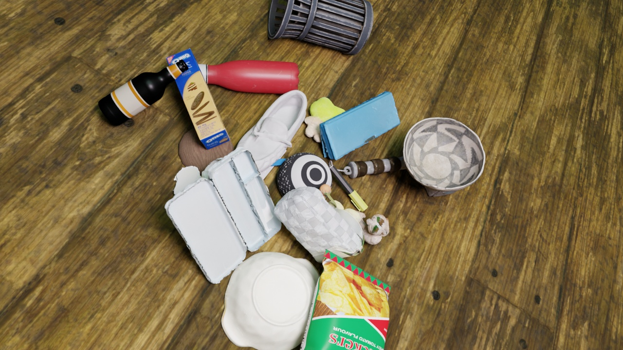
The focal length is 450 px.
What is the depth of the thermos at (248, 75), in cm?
100.9
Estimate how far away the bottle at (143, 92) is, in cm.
87.5
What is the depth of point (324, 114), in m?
1.028
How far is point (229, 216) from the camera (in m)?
0.797
